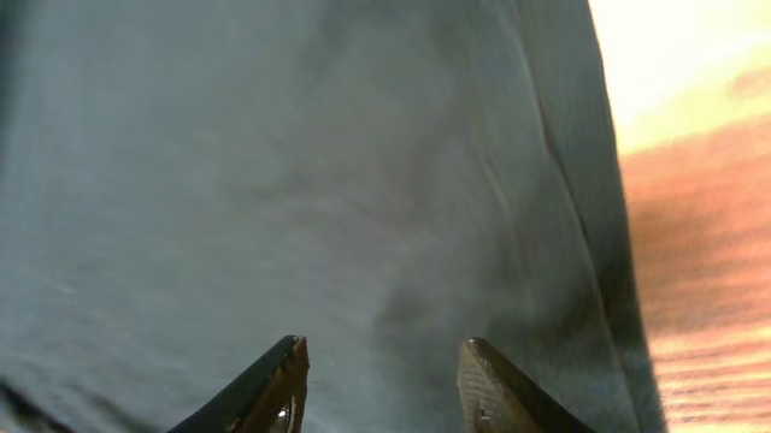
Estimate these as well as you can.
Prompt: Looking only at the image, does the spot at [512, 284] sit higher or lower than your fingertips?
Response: higher

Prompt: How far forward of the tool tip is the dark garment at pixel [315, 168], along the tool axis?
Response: approximately 0.07 m

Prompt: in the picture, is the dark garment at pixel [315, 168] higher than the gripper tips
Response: yes

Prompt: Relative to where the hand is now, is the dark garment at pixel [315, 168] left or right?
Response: left

